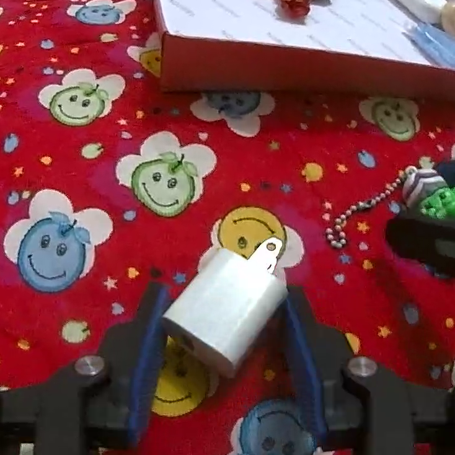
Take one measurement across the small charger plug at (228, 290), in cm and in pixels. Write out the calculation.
Real size ≈ 2.5 cm
Endpoints: (199, 270), (269, 320)
Apparent size = √((269 − 199)² + (320 − 270)²) = 86 px
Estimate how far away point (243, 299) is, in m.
0.103
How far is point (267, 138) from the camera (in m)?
0.168
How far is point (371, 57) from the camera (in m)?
0.158
